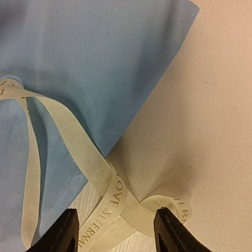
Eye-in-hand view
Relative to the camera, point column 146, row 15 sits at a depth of 6.1 inches.
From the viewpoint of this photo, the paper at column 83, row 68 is 6.1 inches away.
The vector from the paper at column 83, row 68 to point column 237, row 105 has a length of 6.5 inches.
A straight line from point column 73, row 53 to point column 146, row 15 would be 3.2 inches long.
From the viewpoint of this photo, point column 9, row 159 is 6.2 inches away.
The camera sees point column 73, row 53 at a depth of 6.0 inches.
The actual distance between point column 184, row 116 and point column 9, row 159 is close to 7.3 inches.
